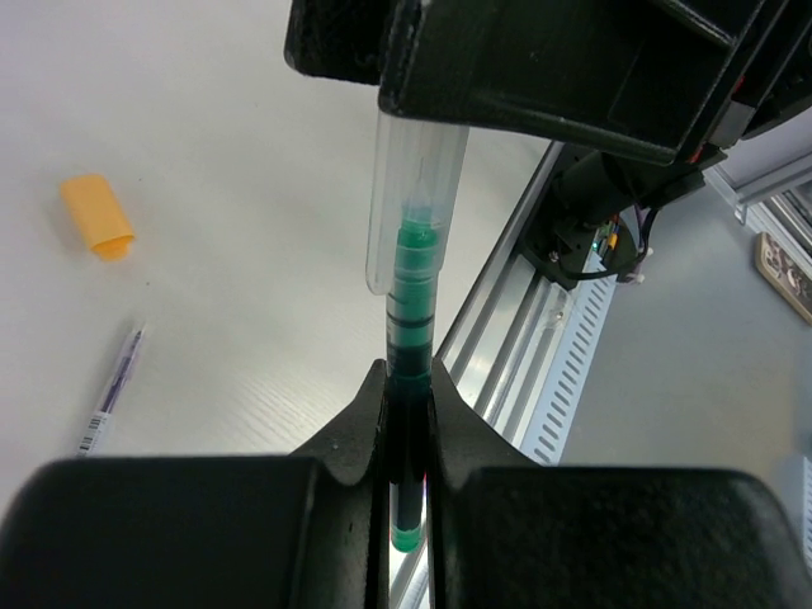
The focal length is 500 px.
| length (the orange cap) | 0.05 m |
